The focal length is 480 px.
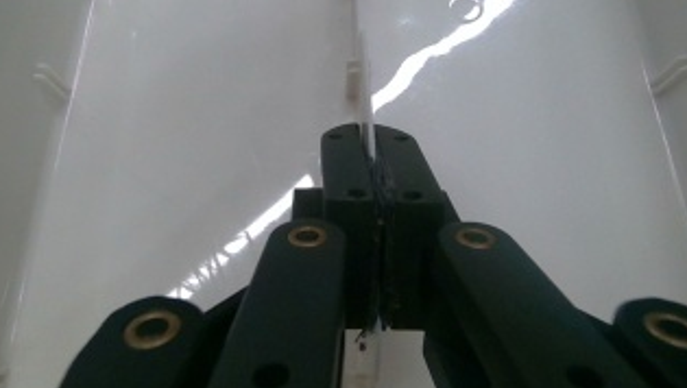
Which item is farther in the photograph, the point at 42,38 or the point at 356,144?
the point at 42,38

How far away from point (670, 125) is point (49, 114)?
23.1 centimetres

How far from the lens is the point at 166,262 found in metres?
0.168

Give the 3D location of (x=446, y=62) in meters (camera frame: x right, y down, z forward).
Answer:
(0.040, -0.052, 0.184)

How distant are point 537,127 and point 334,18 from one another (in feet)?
0.300

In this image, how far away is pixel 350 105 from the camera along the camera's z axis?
18.2 centimetres

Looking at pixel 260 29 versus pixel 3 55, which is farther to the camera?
pixel 260 29

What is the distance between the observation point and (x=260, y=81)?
187 millimetres

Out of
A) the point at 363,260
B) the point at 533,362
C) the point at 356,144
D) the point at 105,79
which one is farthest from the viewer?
the point at 105,79

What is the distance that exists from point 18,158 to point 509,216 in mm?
174

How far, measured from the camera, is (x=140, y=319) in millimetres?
63

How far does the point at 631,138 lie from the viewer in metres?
0.172

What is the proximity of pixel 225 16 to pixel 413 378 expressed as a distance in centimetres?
15.7

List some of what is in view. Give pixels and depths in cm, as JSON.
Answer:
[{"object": "tray", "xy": [550, 129], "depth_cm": 17.4}]

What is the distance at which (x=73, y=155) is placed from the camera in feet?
0.592

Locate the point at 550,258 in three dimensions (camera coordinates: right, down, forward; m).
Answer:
(0.069, 0.021, 0.161)

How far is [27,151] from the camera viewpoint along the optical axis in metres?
0.168

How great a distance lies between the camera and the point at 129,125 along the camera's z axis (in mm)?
184
